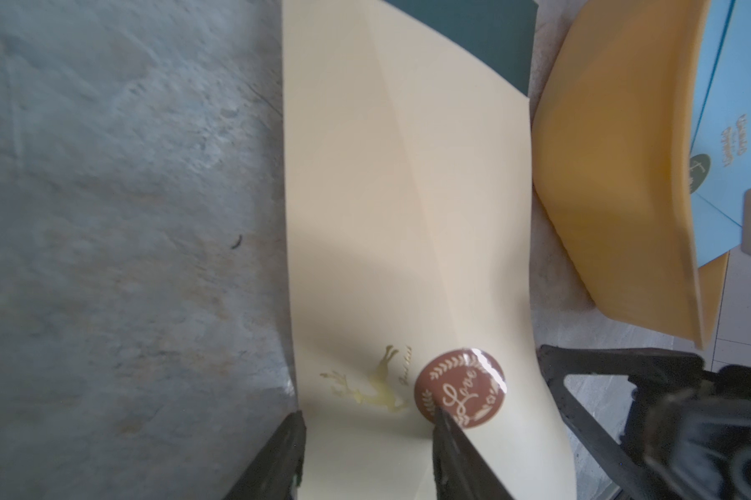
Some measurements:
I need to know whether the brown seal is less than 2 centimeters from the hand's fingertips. nope
